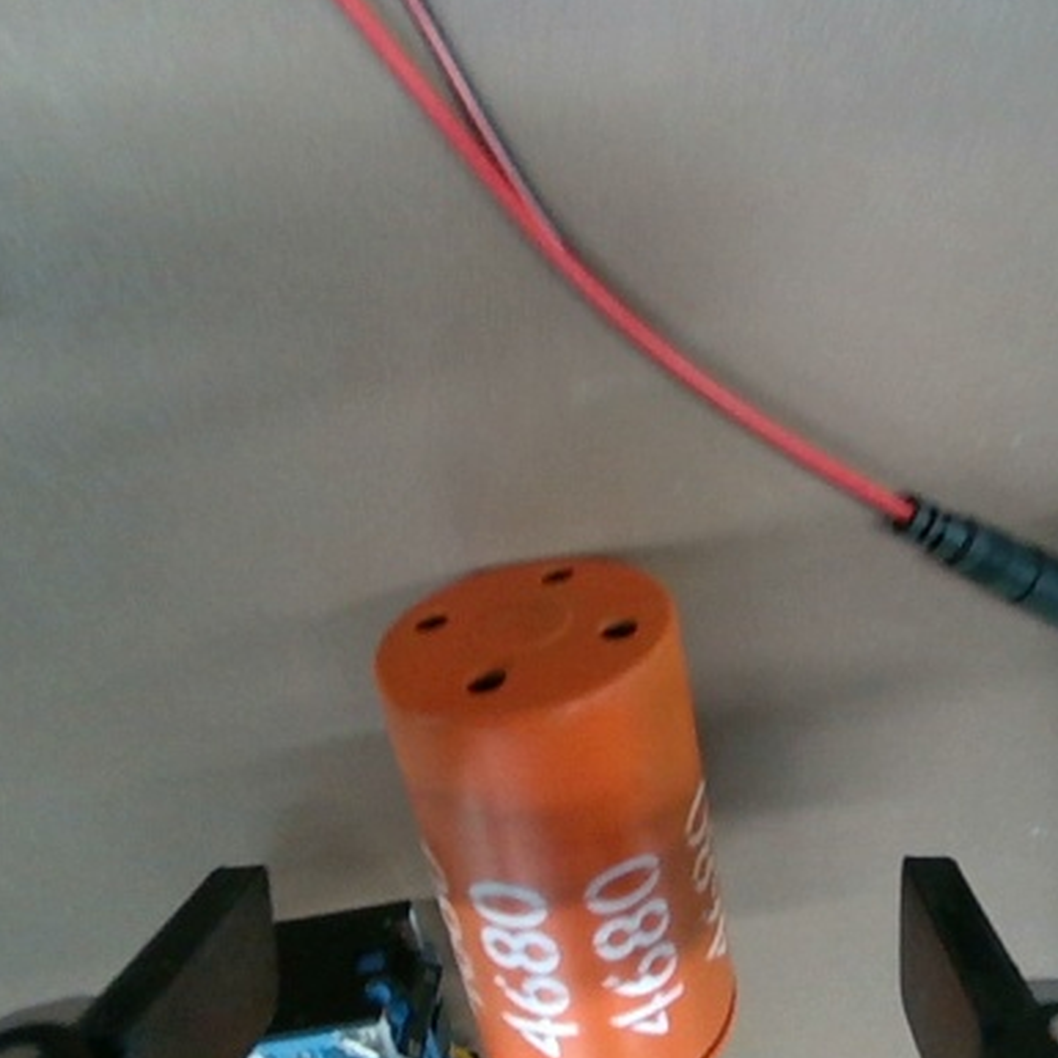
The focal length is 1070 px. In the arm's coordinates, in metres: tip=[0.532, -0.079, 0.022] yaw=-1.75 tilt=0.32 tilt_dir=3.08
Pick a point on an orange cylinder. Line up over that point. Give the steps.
Orange cylinder: pixel (570, 845)
Spot straight below the gripper: (593, 884)
Error right in the image ~ -0.002 m
Error up in the image ~ 0.017 m
Image right, in the arm's axes = (cos(yaw), sin(yaw)) = (cos(-1.75), sin(-1.75)) = (-0.178, -0.984)
Image up, in the arm's axes = (-sin(yaw), cos(yaw)) = (0.984, -0.178)
Move = error right * image right + error up * image up = -0.002 * (-0.178, -0.984) + 0.017 * (0.984, -0.178) = (0.017, -0.001) m
Goal = tip + move = (0.532, -0.079) + (0.017, -0.001) = (0.549, -0.080) m
Length of the move = sqrt(0.017**2 + (-0.001)**2) = 0.017 m
Lined up already (within 0.02 m)? 0.017 < 0.02, so yes
